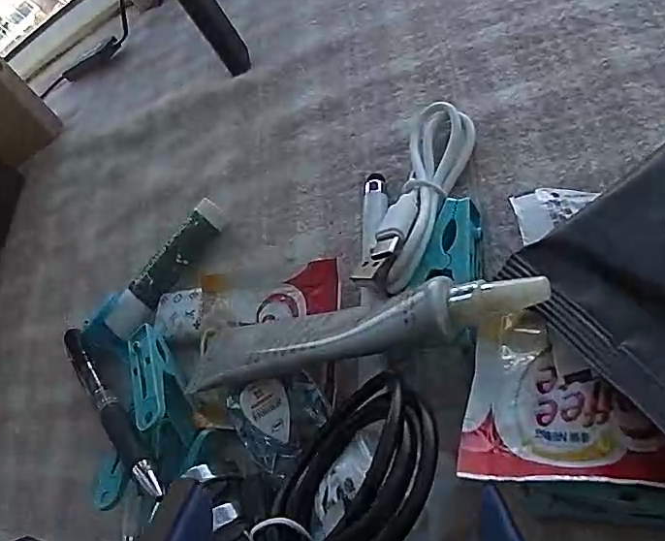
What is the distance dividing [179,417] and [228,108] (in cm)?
16.8

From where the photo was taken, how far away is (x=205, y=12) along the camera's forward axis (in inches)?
11.92

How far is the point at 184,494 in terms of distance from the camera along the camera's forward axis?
10.6 cm

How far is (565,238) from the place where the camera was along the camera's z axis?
0.480ft

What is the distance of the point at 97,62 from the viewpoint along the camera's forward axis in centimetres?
42.8

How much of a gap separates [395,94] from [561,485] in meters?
0.176

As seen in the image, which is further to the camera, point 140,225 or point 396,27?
point 140,225

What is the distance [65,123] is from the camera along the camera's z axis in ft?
1.384

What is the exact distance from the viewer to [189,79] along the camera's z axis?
1.130 ft

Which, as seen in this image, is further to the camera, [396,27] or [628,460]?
[396,27]

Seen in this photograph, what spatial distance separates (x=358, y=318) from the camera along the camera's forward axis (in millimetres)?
165

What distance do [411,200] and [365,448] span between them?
3.42 inches

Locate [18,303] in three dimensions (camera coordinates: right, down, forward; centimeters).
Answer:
(-19.7, 1.7, 33.9)

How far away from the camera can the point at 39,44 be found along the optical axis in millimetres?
511

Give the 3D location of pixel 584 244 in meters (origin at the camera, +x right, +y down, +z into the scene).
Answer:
(0.064, -0.008, 0.143)

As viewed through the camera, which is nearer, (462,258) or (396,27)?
(462,258)

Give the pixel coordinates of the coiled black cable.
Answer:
(356, 475)

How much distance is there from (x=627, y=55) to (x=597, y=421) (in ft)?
0.472
